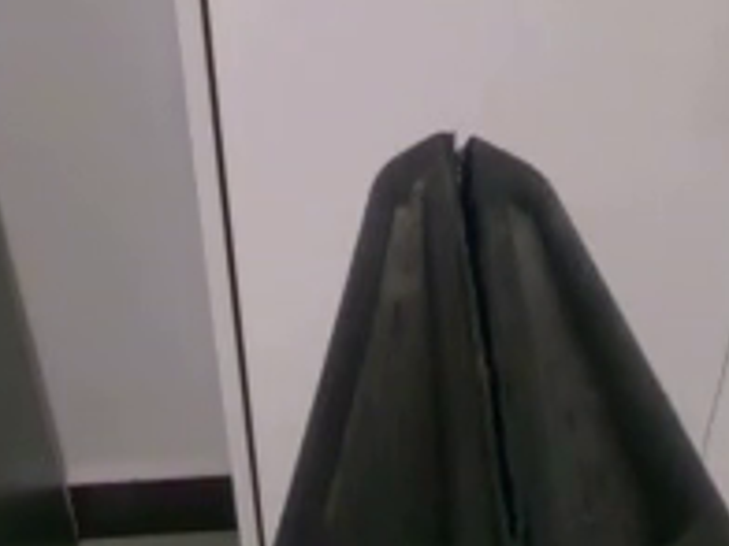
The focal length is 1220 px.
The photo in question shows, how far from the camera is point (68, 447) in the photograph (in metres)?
0.978

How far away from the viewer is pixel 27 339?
88.4cm

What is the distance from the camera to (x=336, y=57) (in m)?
0.452

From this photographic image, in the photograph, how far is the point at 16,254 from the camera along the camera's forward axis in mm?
843

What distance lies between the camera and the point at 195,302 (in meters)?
0.878

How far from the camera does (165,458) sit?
99.4 centimetres

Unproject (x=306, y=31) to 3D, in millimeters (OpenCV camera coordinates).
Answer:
(-21, -89, 444)

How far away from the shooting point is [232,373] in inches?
22.03

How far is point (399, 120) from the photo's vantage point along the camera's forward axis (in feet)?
1.546

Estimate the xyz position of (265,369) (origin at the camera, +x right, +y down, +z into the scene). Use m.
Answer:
(-0.045, 0.044, 0.561)

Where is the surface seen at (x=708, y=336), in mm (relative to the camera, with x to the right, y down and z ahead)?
(161, 29, 567)

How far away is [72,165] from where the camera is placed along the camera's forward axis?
2.609ft
